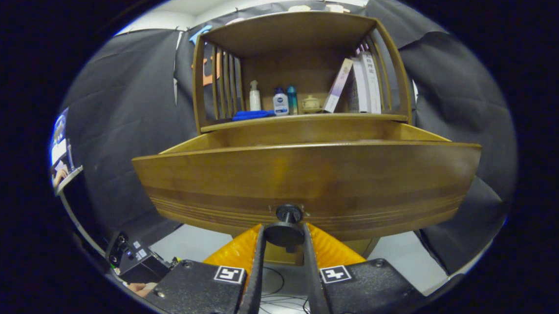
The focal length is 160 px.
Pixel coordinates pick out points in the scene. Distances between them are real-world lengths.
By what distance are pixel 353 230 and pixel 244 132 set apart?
14.98 inches

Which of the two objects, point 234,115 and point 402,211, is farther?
point 234,115

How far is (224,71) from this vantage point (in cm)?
51.4

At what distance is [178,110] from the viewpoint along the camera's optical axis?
993mm

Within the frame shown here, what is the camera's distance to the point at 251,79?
649mm

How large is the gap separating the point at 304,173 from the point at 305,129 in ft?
0.927

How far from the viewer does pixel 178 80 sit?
2.991 feet

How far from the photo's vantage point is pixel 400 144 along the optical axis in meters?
0.112

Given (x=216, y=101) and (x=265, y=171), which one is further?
(x=216, y=101)

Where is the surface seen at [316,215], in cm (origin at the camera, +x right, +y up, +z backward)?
(3.8, -6.7, -14.6)

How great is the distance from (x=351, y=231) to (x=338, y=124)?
30.6cm

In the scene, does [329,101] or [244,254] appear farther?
[329,101]

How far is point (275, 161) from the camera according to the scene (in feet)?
0.439

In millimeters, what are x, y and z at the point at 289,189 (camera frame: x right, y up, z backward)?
(9, -34, -141)

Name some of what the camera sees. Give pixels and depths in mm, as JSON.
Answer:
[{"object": "small white-and-blue bottle", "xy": [281, 103], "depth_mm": 621}, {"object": "white pump bottle", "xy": [254, 97], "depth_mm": 630}, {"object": "drawer", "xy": [306, 181], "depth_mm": 136}, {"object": "small lidded pot", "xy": [311, 103], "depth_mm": 567}]

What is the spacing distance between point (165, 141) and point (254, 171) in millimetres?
1163

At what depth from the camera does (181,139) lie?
105.4 cm

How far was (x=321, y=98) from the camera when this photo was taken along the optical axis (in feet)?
2.054
